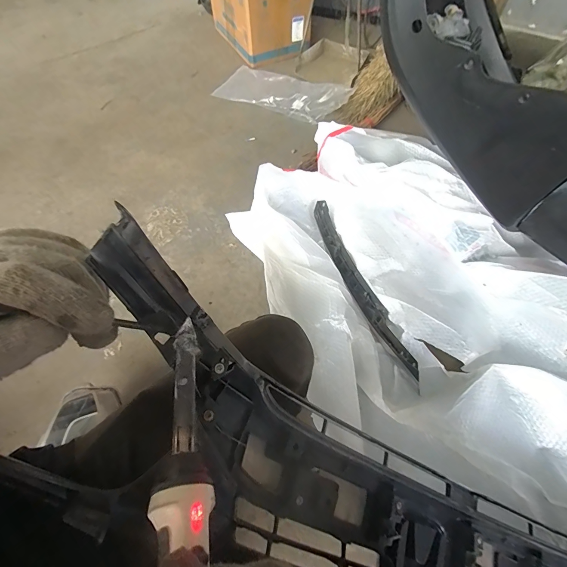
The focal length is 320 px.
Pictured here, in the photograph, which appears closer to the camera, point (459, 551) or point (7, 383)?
point (459, 551)

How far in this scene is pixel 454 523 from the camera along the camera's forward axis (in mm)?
514

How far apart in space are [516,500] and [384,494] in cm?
37.5

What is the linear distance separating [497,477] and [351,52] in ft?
5.792

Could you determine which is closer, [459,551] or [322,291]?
[459,551]

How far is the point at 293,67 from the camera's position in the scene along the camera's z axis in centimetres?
150.8

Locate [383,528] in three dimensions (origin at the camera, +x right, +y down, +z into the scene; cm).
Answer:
(13.3, 32.6, 42.7)

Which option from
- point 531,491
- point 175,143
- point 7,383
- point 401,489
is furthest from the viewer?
point 175,143

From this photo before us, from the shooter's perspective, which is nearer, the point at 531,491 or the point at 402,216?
the point at 531,491

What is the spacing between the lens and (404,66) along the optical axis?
600mm

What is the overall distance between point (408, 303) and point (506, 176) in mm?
349

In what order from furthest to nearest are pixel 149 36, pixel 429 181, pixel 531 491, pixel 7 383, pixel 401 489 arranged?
pixel 149 36 → pixel 429 181 → pixel 7 383 → pixel 531 491 → pixel 401 489

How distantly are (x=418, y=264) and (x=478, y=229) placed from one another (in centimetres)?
18.1

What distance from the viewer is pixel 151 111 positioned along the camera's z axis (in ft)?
4.510

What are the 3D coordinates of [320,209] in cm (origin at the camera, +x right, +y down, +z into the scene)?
(11.6, -23.4, 101.3)

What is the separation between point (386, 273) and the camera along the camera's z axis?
2.979 ft

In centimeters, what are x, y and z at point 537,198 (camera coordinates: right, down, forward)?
(46.9, -15.6, 59.3)

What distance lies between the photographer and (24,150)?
130.9cm

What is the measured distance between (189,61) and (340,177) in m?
1.137

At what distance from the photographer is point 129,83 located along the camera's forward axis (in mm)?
1460

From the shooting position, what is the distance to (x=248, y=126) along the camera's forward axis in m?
1.305

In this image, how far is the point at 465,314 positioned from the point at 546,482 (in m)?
0.383

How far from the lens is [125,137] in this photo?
4.223 feet
